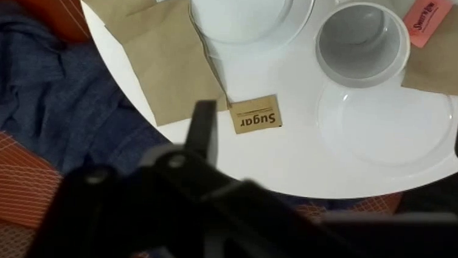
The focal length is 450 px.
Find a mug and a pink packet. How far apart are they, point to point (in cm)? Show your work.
Mug: at (363, 40), depth ≈ 50.7 cm
Pink packet: at (431, 8), depth ≈ 49.9 cm
Difference across the image ≈ 8.2 cm
Depth difference = 50.7 − 49.9 = 0.8 cm
Distance = √(difference across the image² + depth difference²) = √(8.2² + 0.8²) = 8.2 cm
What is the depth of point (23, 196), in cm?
102.7
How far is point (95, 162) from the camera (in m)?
0.90
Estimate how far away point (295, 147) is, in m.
0.59
